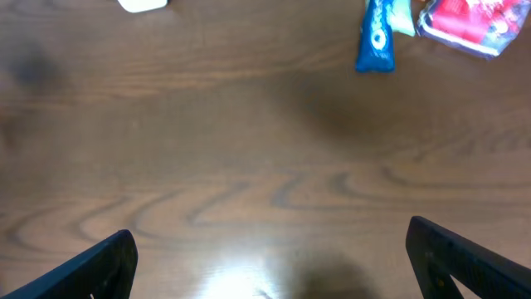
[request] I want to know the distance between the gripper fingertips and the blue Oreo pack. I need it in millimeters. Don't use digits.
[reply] four hundred seventeen millimetres
